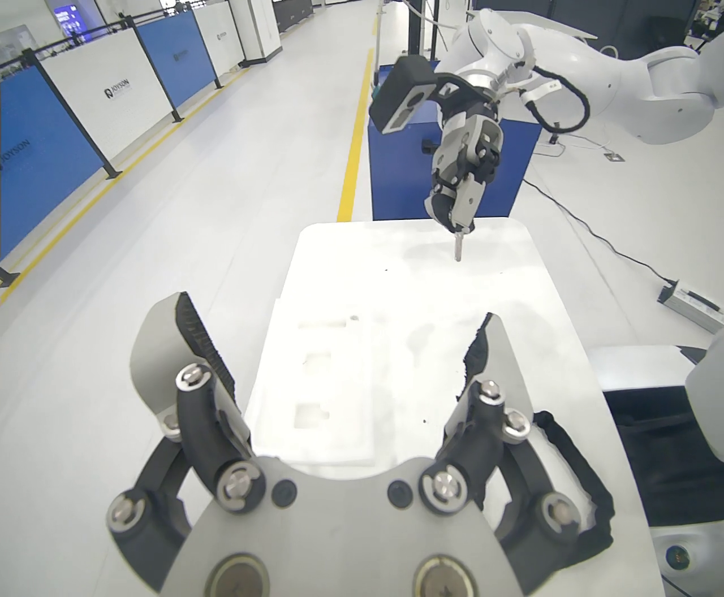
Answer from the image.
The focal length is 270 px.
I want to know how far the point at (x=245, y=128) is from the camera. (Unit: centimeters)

About 296.8 centimeters.

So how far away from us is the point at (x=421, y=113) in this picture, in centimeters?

66.4 centimeters, roughly.

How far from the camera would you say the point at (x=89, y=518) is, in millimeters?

About 859 millimeters from the camera.

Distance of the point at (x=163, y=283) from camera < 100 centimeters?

no

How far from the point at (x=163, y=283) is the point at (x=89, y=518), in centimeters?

roughly 116.3 centimeters

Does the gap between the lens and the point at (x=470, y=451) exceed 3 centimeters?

yes

